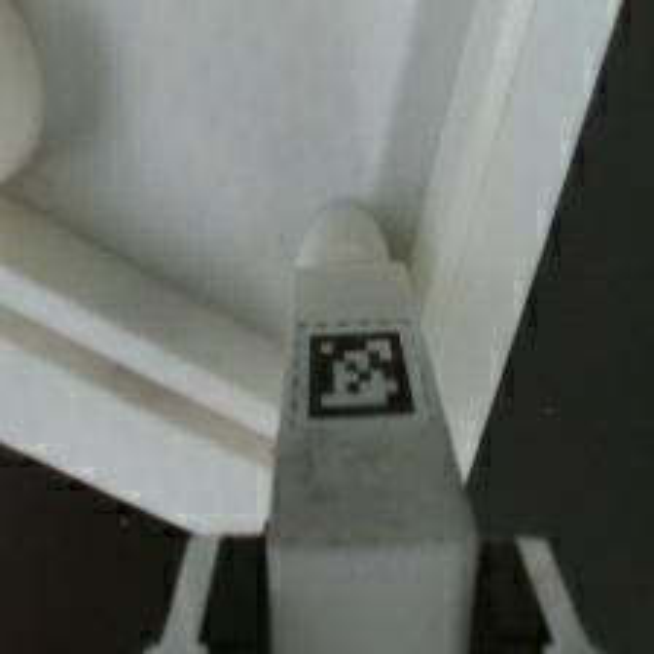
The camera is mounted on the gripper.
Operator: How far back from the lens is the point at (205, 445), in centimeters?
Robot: 14
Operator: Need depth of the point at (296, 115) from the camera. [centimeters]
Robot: 14
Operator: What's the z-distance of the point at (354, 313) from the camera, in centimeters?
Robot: 10
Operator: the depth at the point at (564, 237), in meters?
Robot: 0.16
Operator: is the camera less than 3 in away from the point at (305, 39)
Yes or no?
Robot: No.
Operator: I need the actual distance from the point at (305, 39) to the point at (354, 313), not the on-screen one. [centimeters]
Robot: 7
